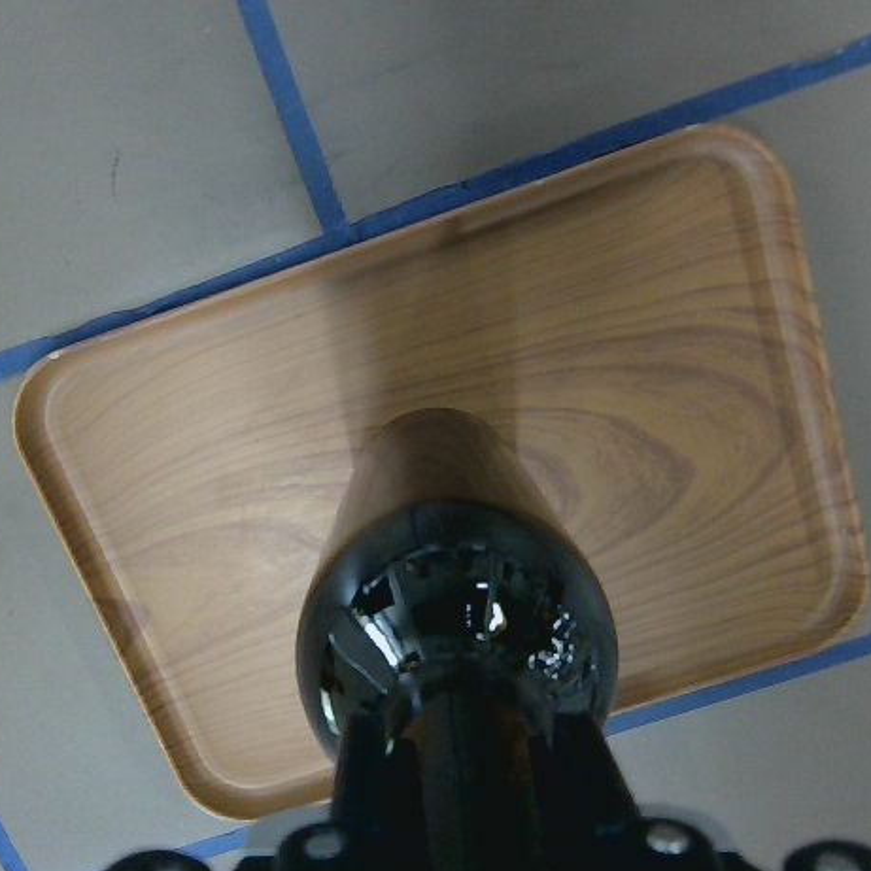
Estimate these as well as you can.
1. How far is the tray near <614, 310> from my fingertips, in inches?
8.8
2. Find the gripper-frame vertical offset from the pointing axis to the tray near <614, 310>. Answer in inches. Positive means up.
3.7
